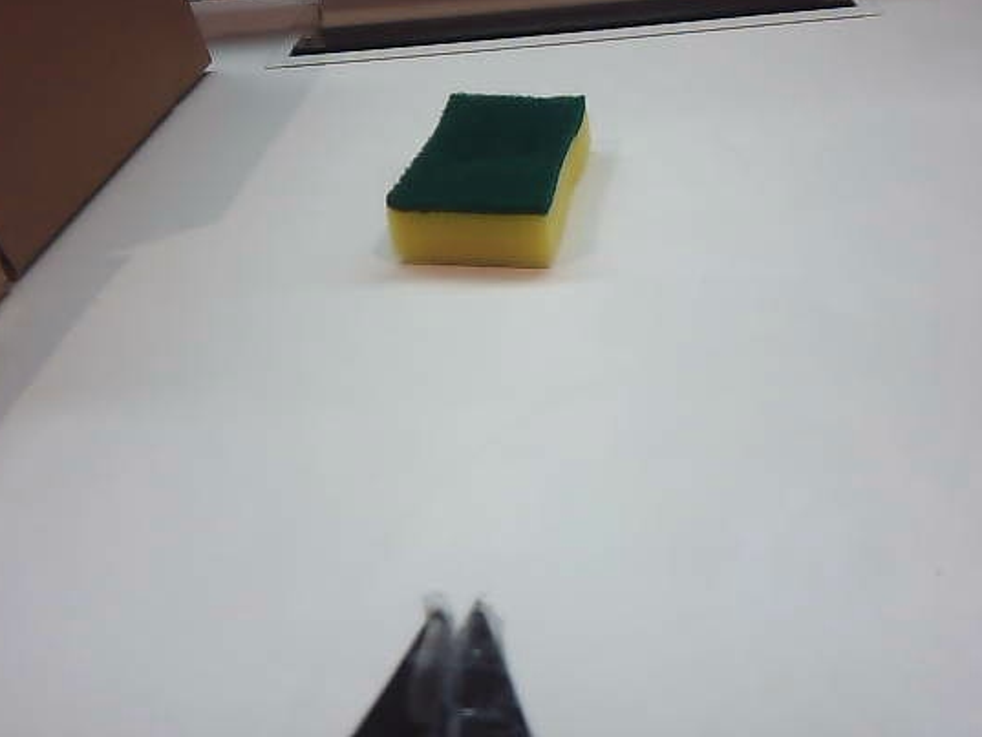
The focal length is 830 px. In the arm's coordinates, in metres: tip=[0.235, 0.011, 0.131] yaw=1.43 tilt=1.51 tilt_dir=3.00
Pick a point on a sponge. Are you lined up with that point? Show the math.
Sponge: pixel (483, 196)
Spot straight below the gripper: below the picture
Error right in the picture ≈ -0.026 m
Error up in the picture ≈ 0.249 m
Picture right, in the arm's axes = (cos(yaw), sin(yaw)) = (cos(1.43), sin(1.43)) = (0.140, 0.990)
Picture up, in the arm's axes = (-sin(yaw), cos(yaw)) = (-0.990, 0.140)
Move = error right × picture right + error up × picture up = -0.026 × (0.140, 0.990) + 0.249 × (-0.990, 0.140) = (-0.250, 0.009) m
Goal = tip + move = (0.235, 0.011) + (-0.250, 0.009) = (-0.015, 0.020) m
Length of the move = √((-0.250)² + 0.009²) = 0.250 m
Lined up (within 0.02 m)? 0.250 ≥ 0.02, so no
